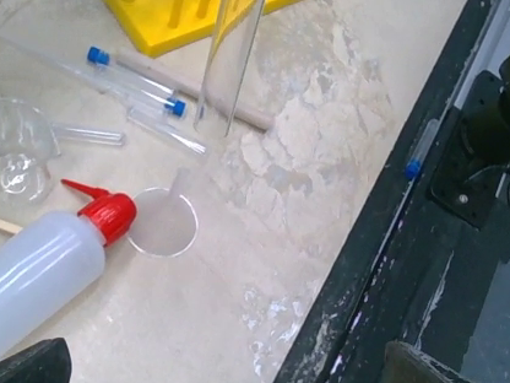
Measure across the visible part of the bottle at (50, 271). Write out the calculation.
Physical size ≈ 5.7 cm
Edge pixels: (17, 234), (73, 297)
Apparent size = √((73 - 17)² + (297 - 234)²) = 84 px
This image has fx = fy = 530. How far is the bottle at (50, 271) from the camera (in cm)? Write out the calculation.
Depth = focal length × physical size / apparent size = 530 × 5.7 / 84 = 36.0 cm
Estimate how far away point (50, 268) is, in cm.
35.6
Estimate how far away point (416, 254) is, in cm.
51.5
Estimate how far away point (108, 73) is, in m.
0.469
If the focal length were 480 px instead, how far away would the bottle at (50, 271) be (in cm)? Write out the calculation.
Depth = focal length × physical size / apparent size = 480 × 5.7 / 84 = 32.6 cm
